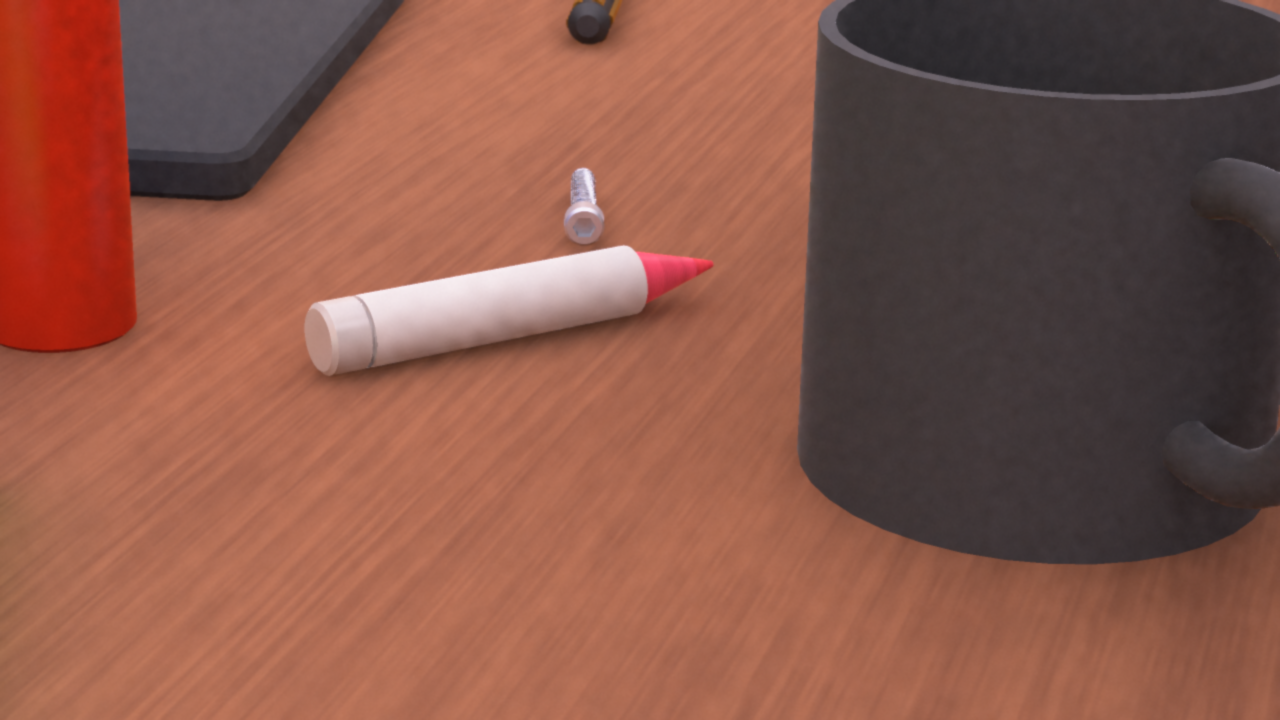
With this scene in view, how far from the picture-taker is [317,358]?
50.1cm

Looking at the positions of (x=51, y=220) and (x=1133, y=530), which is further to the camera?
(x=51, y=220)

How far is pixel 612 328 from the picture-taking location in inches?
20.83

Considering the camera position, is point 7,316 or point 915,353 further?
point 7,316

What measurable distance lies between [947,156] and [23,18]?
187mm

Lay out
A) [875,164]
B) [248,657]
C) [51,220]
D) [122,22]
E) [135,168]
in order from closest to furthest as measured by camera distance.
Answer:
1. [248,657]
2. [875,164]
3. [51,220]
4. [135,168]
5. [122,22]

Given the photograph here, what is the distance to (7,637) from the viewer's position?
0.40 m

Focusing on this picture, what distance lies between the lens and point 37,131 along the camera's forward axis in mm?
491

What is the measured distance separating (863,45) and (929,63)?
20 millimetres

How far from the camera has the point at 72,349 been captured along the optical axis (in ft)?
1.67

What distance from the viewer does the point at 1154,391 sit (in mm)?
419

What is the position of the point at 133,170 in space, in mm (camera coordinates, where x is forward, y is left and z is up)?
(599, 121, 45)

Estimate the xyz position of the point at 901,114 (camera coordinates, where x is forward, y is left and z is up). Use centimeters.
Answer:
(41.4, -4.3, 4.1)

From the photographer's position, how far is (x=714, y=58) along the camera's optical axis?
734 mm

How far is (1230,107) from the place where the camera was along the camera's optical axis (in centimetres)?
40.5

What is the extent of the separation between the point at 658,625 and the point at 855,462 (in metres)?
0.06

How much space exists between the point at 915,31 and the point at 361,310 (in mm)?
122
